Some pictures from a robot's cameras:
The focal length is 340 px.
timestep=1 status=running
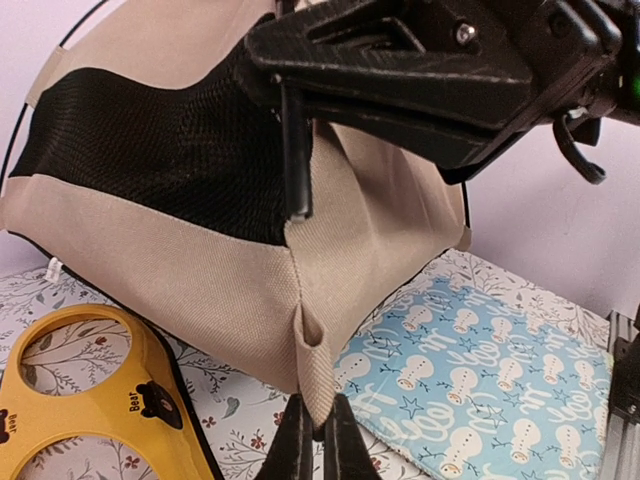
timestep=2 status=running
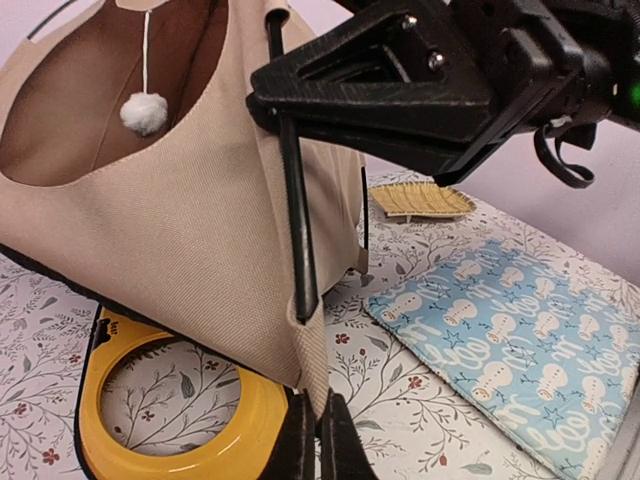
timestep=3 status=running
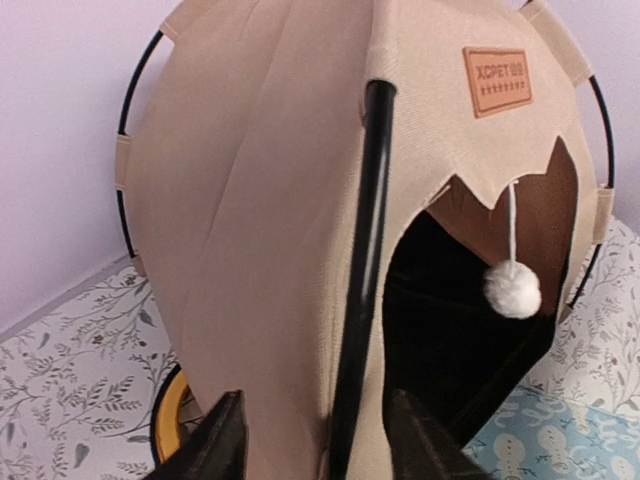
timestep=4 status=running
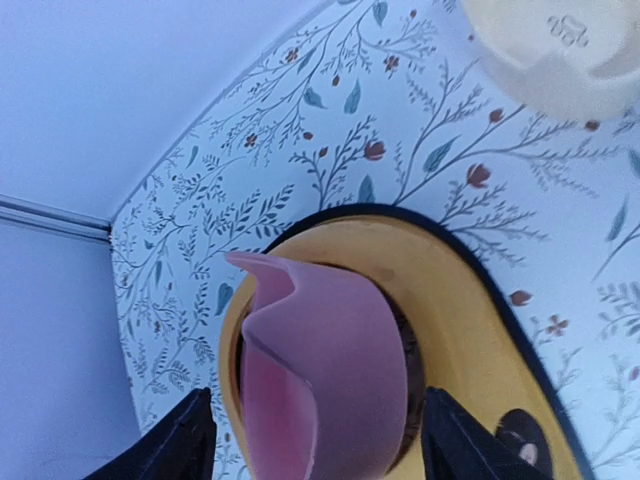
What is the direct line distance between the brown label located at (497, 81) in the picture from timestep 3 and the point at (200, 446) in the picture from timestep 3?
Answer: ~17.9 cm.
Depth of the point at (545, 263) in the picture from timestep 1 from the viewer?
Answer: ~59.4 cm.
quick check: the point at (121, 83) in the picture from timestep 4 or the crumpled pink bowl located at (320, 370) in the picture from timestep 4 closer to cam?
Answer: The crumpled pink bowl located at (320, 370) in the picture from timestep 4.
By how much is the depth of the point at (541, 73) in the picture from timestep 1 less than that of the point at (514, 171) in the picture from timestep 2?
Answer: 63.0 cm.
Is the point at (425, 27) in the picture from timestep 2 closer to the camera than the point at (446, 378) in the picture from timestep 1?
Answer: Yes.
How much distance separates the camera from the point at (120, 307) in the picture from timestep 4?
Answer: ~39.7 cm.
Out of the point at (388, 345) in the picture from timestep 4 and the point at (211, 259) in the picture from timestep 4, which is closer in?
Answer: The point at (388, 345) in the picture from timestep 4.
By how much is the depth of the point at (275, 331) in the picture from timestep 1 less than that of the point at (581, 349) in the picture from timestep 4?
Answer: 3.3 cm.
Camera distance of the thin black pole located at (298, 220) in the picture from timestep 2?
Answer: ~8.8 cm.
